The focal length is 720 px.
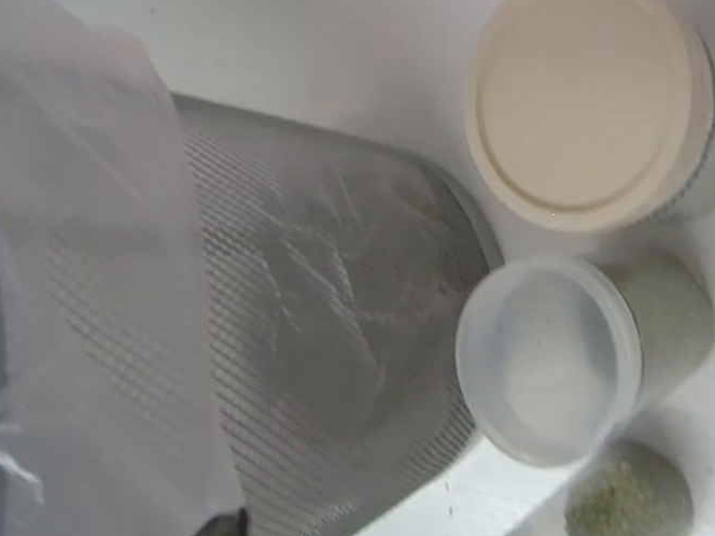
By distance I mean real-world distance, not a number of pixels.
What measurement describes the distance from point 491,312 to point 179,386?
10.9 centimetres

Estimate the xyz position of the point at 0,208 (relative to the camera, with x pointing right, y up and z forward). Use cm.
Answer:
(-7.4, 1.4, 17.7)

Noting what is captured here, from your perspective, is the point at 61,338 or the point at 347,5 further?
the point at 347,5

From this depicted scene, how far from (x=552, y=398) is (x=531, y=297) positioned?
3.3 cm

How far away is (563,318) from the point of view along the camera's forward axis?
0.25 m

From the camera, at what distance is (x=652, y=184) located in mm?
200

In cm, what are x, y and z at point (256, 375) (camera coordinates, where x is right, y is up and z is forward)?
(-2.9, -3.0, 25.5)

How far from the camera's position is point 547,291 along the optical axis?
0.25 meters

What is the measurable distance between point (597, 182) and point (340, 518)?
0.581 ft

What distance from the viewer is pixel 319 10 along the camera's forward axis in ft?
1.55

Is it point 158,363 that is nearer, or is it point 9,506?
point 9,506

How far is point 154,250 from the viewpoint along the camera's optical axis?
206 millimetres

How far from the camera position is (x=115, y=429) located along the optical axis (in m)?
0.18

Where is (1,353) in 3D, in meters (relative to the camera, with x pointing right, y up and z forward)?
(-0.068, -0.014, 0.169)

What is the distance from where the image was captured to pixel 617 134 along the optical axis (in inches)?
8.10

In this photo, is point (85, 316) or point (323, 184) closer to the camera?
point (85, 316)

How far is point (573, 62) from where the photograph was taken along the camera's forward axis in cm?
21.3

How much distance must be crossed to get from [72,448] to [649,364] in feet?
0.58

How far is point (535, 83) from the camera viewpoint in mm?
223

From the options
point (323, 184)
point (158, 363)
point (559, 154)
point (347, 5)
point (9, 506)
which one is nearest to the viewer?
point (9, 506)

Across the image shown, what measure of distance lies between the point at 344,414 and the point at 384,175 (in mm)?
114

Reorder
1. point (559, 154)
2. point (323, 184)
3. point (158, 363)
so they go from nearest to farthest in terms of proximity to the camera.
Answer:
point (158, 363)
point (559, 154)
point (323, 184)

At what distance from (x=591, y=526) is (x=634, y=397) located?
0.205 feet
